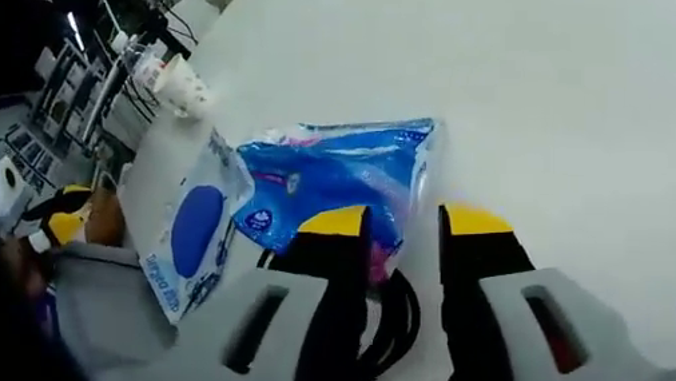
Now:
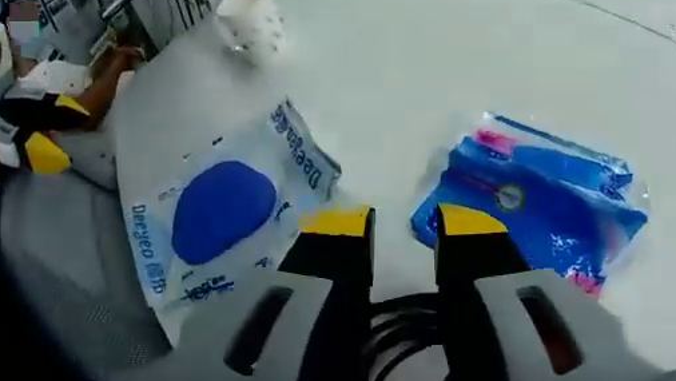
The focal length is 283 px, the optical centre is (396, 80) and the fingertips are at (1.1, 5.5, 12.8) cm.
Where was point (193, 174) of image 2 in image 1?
[175, 211]
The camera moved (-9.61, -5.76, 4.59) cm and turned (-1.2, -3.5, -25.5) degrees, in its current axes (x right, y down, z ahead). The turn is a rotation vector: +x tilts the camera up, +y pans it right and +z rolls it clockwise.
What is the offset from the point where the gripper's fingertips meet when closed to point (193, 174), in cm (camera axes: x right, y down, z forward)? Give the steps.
Match in image 1: (175, 211)
Lens distortion: too large to triangulate
Depth by eye ≈ 19.3 cm
Right of the camera ≈ -18.1 cm
Down from the camera ≈ 8.4 cm
Offset = (right, down, depth) - fingertips = (-18.1, 8.4, 19.3) - (1.1, 5.5, 12.8) = (-19.2, 2.9, 6.5) cm
Would closing now pinch that exact spot? no
